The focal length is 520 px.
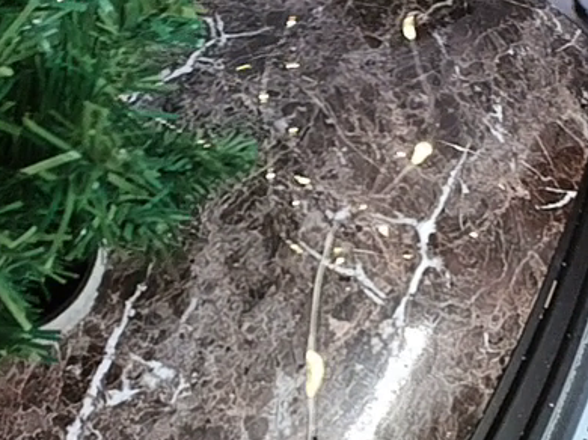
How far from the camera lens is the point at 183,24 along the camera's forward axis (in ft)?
0.464

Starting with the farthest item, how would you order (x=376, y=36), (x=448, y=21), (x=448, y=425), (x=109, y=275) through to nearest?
(x=448, y=21) > (x=376, y=36) > (x=448, y=425) > (x=109, y=275)

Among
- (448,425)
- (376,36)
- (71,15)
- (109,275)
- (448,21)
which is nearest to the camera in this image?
(71,15)

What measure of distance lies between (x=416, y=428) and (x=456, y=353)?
6.2 cm

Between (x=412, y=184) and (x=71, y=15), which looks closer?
(x=71, y=15)

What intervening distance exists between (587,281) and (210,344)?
0.328 meters

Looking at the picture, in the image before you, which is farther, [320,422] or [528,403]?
[528,403]

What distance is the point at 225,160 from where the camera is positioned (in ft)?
0.589

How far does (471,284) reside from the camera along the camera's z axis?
0.373 meters

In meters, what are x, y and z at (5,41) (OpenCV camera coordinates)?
(-0.057, -0.035, 0.087)

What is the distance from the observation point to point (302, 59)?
408mm

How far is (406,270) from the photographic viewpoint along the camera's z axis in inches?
14.24

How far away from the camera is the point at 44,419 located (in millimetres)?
259

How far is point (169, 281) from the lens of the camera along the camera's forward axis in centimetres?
31.2

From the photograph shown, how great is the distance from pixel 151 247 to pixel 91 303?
5.6cm

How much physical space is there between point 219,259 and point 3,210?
0.231 m

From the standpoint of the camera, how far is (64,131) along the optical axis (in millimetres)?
98

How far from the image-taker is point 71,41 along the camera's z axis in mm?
103

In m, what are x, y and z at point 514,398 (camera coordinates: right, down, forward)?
(0.163, 0.134, 0.346)

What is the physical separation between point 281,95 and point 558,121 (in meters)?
0.295

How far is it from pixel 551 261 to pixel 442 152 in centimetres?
13.4

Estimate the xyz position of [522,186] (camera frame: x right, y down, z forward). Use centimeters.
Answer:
(20.1, -2.8, 42.6)

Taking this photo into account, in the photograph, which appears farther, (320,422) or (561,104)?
(561,104)
